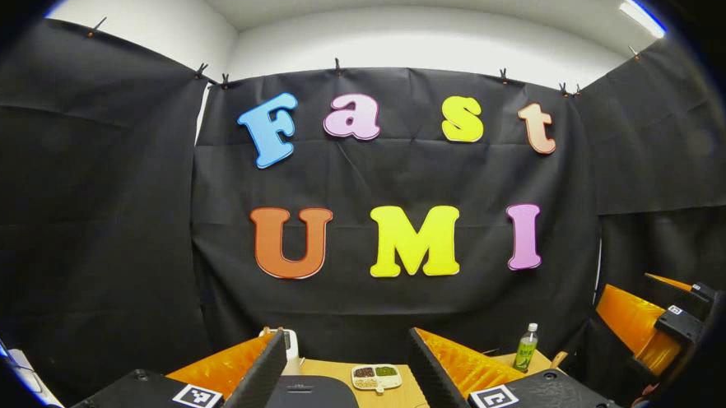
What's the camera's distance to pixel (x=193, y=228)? As far as I can tell, pixel (x=193, y=228) is 92.4 centimeters from the camera.
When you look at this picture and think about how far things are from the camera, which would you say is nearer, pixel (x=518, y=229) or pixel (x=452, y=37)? Looking at pixel (x=518, y=229) and pixel (x=452, y=37), what sits nearer the lens is pixel (x=518, y=229).
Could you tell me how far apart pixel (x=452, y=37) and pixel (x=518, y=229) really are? Pixel (x=452, y=37) and pixel (x=518, y=229) sit about 120.3 centimeters from each other.
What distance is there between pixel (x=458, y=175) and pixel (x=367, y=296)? The real-world distance between pixel (x=458, y=175) and pixel (x=367, y=296) is approximately 60.4 centimeters.
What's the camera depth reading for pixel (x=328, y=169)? The camera's distance to pixel (x=328, y=169) comes out to 96.8 centimeters.
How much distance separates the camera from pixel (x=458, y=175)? The photo places pixel (x=458, y=175) at a depth of 92.9 centimeters.
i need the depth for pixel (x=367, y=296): Pixel (x=367, y=296) sits 88.4 centimeters from the camera.
